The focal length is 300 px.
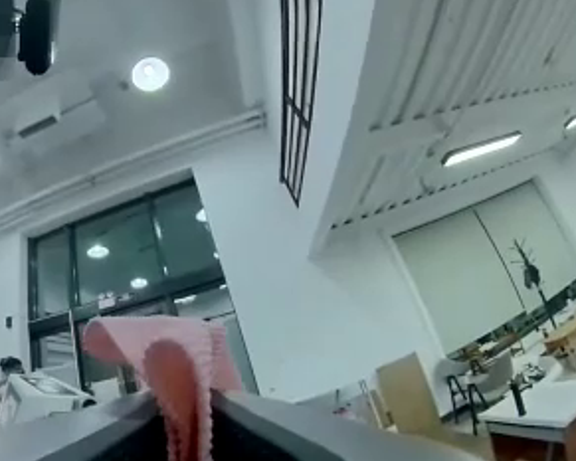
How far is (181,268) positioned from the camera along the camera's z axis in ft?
14.34

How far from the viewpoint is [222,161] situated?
4904 millimetres

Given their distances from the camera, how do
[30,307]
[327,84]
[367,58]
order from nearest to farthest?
[367,58]
[327,84]
[30,307]

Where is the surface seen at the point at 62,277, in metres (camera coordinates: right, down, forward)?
(-3.811, 0.829, 4.121)

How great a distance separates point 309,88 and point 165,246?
3.21 meters

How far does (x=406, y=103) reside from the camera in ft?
8.38

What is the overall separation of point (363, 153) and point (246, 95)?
282.5cm

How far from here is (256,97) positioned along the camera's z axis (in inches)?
184.62

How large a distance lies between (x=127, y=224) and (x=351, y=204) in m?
3.60

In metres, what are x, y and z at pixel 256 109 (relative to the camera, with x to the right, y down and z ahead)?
(-0.461, -2.034, 4.898)

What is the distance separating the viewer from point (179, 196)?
16.033 feet

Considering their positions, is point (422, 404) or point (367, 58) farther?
point (422, 404)

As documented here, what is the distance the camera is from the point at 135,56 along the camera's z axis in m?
3.64

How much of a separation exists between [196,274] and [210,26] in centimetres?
372.1

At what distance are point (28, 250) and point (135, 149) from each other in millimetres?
2891

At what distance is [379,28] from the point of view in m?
1.47

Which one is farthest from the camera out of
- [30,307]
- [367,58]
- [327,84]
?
[30,307]

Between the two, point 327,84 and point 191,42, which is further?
point 191,42

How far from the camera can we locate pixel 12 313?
3.48 metres

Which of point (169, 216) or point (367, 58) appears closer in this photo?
point (367, 58)

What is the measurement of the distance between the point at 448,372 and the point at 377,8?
4.14m

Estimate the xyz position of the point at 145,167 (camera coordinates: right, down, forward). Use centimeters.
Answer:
(-239.7, -113.1, 469.4)

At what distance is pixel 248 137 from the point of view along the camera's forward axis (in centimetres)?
513.9
